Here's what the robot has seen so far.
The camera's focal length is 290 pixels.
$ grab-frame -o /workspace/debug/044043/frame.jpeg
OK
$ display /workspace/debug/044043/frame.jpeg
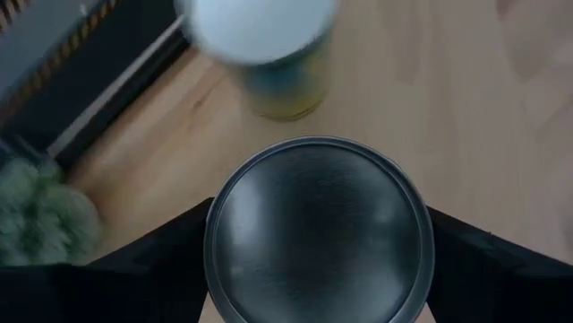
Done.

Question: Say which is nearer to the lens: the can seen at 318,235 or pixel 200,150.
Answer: The can seen at 318,235, it seems.

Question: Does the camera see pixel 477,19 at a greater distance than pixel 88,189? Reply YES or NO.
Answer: NO

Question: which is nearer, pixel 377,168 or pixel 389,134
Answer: Pixel 377,168 is nearer the lens.

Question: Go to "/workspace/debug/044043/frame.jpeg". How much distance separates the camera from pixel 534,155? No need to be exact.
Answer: About 0.19 metres.

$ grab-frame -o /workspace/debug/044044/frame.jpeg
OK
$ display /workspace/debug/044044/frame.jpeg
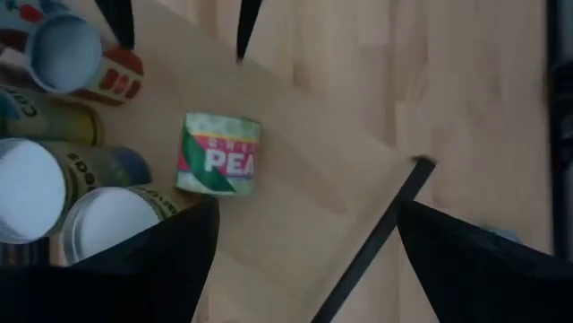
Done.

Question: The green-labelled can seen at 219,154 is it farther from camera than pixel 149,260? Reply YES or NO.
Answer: YES

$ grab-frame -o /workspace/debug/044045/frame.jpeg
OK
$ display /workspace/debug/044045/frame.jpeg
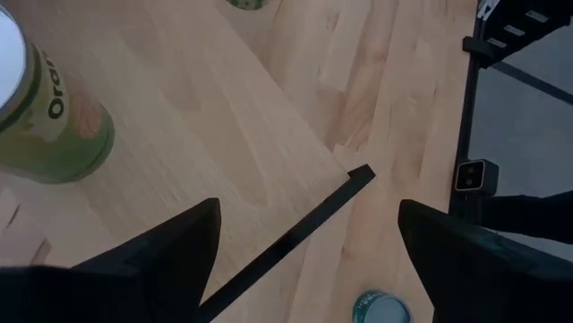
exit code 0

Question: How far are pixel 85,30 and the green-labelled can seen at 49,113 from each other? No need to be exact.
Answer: That's roughly 0.12 metres.

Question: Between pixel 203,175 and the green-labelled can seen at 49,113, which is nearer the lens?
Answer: The green-labelled can seen at 49,113, I think.

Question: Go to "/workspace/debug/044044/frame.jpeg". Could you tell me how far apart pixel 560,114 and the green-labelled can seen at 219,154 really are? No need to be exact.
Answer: Just about 0.44 metres.

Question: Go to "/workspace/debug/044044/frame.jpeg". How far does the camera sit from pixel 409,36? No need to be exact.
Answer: It's roughly 0.40 metres from the lens.

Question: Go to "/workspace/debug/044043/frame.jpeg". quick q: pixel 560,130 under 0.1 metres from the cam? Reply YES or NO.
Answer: NO

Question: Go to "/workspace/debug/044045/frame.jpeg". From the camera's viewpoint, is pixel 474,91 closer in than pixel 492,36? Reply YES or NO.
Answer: YES

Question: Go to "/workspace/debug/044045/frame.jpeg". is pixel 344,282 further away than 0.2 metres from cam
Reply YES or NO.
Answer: YES

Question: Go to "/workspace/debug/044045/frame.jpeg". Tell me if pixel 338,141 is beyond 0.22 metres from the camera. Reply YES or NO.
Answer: YES

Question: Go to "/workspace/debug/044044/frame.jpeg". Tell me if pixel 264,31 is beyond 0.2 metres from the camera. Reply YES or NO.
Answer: YES

